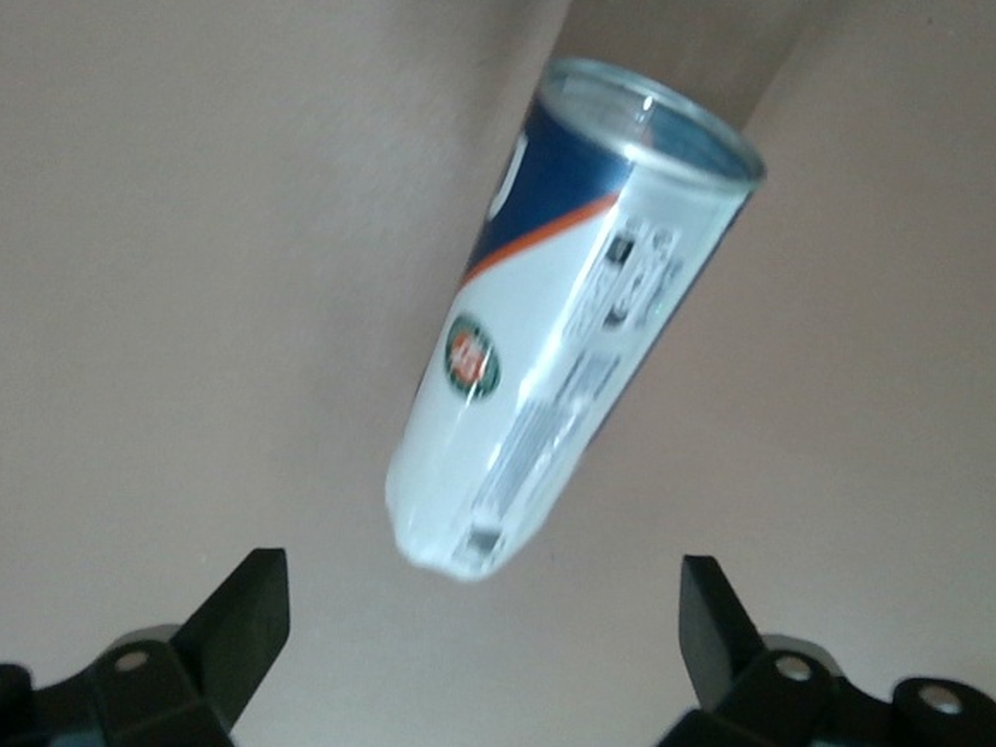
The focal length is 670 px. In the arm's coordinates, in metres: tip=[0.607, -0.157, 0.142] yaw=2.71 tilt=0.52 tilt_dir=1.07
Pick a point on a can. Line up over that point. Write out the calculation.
Can: pixel (627, 183)
Going straight down, the gripper lands at: (503, 399)
Error right in the picture ≈ 0.036 m
Error up in the picture ≈ 0.077 m
Picture right, in the arm's axes = (cos(yaw), sin(yaw)) = (cos(2.71), sin(2.71)) = (-0.908, 0.418)
Picture up, in the arm's axes = (-sin(yaw), cos(yaw)) = (-0.418, -0.908)
Move = error right · picture right + error up · picture up = 0.036 · (-0.908, 0.418) + 0.077 · (-0.418, -0.908) = (-0.065, -0.055) m
Target = tip + move = (0.607, -0.157) + (-0.065, -0.055) = (0.542, -0.212) m
Length of the move = √((-0.065)² + (-0.055)²) = 0.085 m
Lined up already (within 0.02 m)? 0.085 ≥ 0.02, so no
